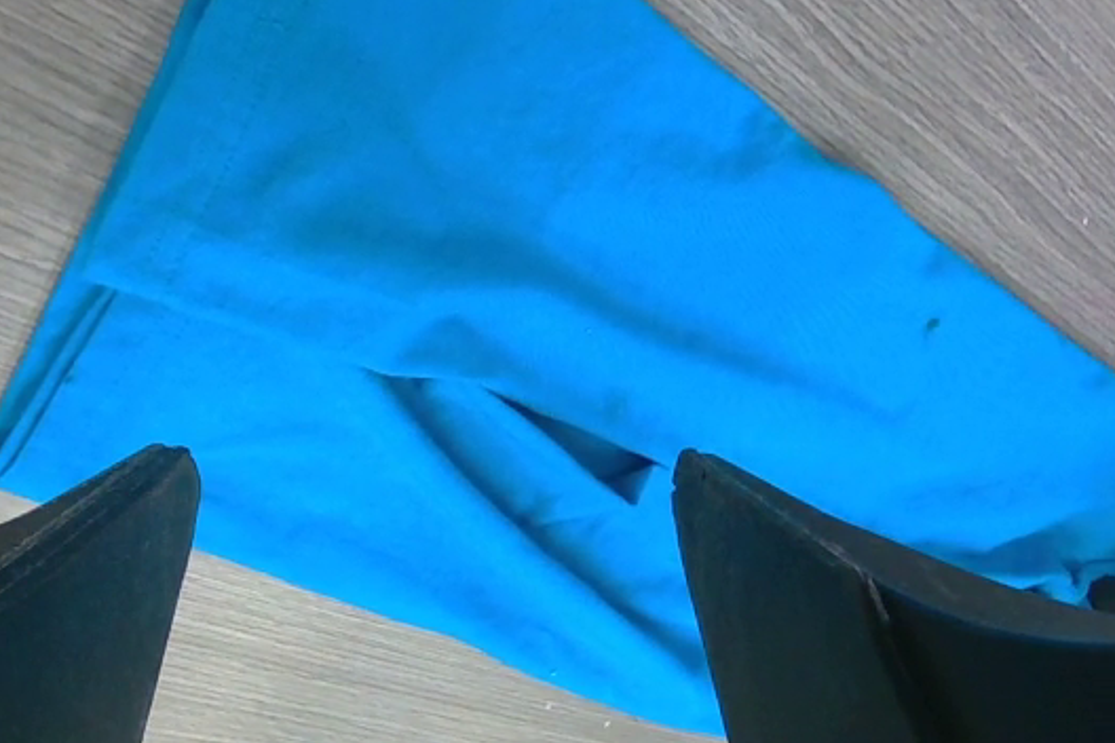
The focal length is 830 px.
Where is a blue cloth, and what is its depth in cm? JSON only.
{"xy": [442, 250], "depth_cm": 21.8}
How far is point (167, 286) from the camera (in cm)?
19.4
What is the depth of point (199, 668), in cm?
27.9
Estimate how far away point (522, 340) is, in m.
0.238
